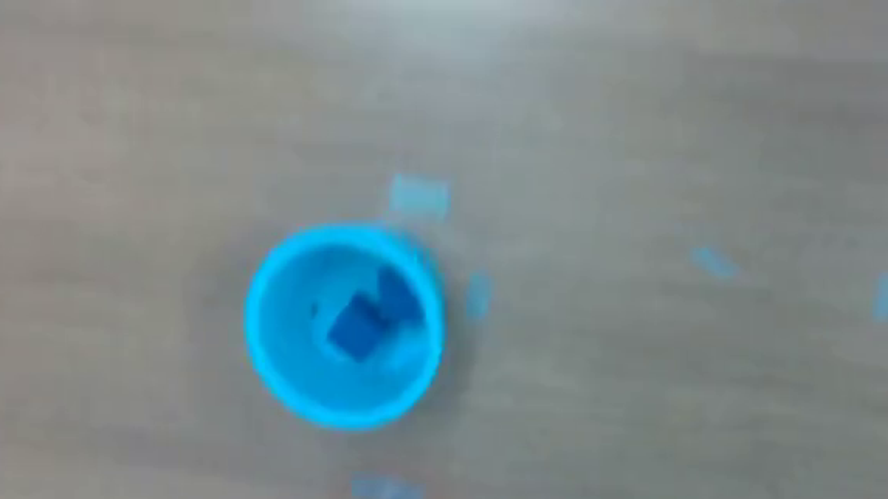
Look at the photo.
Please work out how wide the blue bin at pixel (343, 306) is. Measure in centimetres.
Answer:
About 10.1 cm.
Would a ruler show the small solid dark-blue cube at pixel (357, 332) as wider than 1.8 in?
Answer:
No.
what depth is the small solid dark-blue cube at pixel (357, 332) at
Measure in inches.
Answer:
About 20.1 in.
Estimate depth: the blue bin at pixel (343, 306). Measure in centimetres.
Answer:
About 53.7 cm.
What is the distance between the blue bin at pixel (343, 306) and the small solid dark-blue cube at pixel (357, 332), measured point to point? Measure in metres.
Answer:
About 0.034 m.
